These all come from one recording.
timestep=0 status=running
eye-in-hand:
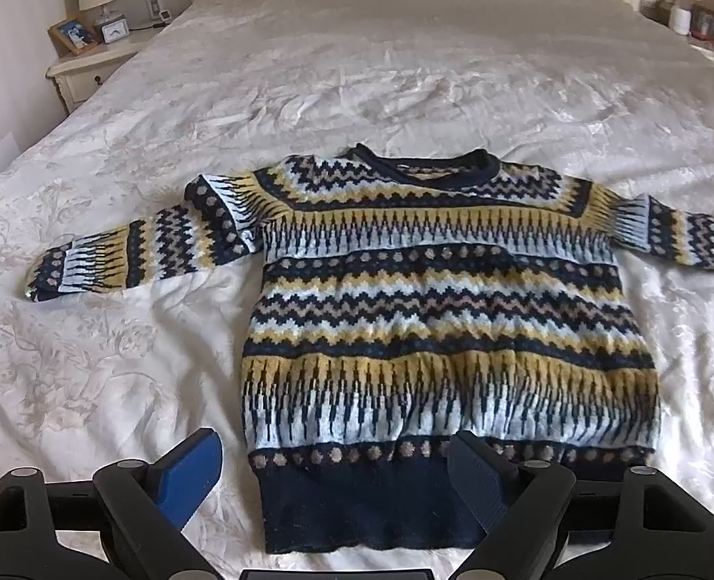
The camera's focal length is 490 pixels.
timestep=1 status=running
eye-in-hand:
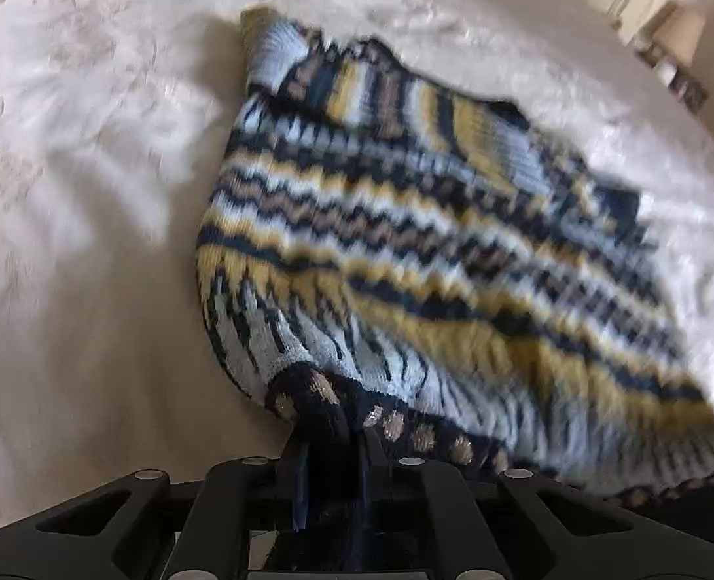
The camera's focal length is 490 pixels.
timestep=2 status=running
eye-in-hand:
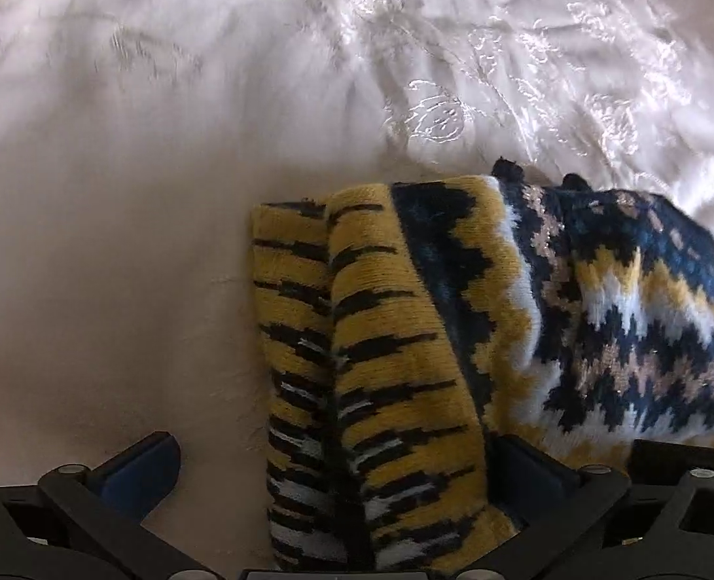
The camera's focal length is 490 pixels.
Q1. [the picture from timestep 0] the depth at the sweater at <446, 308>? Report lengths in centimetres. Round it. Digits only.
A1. 46

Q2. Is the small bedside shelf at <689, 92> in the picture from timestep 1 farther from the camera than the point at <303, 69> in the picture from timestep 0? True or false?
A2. true

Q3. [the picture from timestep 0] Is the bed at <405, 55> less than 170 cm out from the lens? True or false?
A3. true

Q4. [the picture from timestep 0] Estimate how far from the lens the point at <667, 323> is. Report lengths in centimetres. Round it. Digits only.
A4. 43

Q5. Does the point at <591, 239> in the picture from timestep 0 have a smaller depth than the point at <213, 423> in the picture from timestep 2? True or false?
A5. false

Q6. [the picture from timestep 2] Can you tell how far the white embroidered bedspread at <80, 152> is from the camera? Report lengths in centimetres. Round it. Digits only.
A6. 13

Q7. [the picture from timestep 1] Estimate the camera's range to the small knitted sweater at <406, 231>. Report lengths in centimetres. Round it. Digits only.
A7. 30

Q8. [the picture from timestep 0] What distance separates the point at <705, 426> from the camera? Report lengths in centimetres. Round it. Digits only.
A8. 36

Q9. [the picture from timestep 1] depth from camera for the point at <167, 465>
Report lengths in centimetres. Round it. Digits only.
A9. 17

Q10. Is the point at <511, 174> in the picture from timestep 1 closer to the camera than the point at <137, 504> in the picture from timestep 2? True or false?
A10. false

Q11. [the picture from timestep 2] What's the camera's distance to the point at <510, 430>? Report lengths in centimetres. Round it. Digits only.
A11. 13

